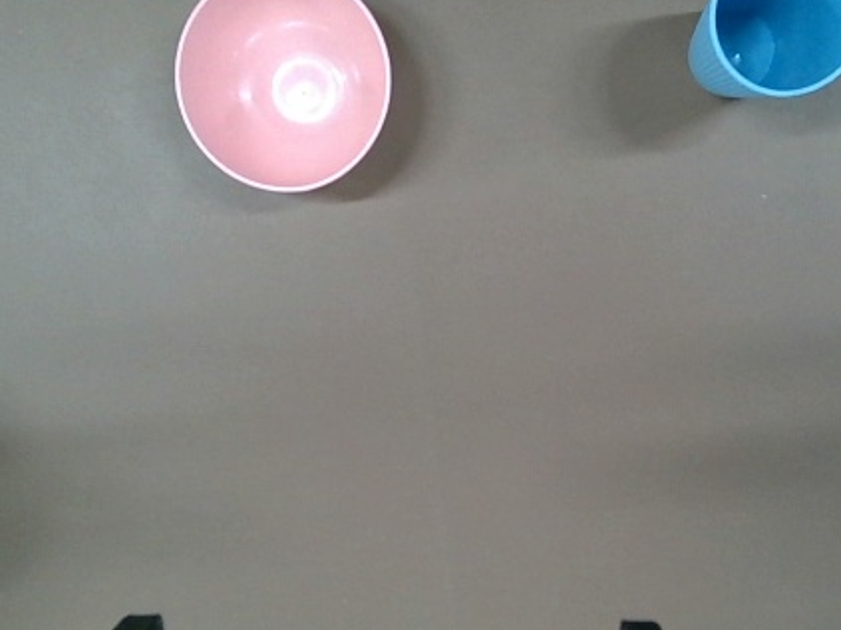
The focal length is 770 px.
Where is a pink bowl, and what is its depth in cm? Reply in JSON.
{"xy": [283, 70], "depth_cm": 51.4}
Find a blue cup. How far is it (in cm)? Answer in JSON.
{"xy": [784, 26], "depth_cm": 47.8}
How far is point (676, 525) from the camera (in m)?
0.565
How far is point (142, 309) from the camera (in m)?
0.564
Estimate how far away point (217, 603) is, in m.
0.604
